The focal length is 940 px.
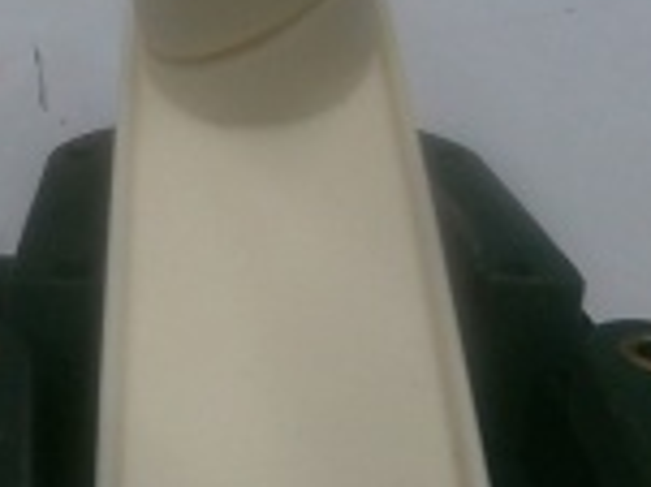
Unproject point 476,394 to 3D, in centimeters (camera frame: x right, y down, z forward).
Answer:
(1.2, 1.2, 8.2)

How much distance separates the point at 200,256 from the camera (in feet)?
0.269

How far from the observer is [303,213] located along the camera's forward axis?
86 millimetres

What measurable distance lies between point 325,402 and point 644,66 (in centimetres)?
18.9

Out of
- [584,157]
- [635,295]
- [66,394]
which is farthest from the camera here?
[584,157]

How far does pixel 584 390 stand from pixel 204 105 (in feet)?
0.145

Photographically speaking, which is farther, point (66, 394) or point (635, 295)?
point (635, 295)

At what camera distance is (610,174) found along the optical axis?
21.2cm

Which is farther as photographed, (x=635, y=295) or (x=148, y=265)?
(x=635, y=295)

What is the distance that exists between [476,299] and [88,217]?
1.43 inches

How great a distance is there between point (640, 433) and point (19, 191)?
14.6cm

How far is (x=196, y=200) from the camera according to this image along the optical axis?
86 mm

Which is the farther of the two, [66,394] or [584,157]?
[584,157]

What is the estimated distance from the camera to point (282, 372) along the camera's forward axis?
7.5cm

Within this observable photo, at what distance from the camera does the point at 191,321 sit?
78 millimetres

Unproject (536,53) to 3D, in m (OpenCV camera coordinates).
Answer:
(0.050, -0.047, 0.237)

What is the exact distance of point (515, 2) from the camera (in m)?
0.250

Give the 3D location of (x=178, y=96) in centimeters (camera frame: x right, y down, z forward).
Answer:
(-1.5, -1.5, 9.4)

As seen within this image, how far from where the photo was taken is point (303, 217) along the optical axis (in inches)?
3.38

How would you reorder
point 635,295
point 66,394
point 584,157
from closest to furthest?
1. point 66,394
2. point 635,295
3. point 584,157

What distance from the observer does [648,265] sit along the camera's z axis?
0.644ft

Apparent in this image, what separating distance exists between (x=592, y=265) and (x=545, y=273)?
0.368 feet
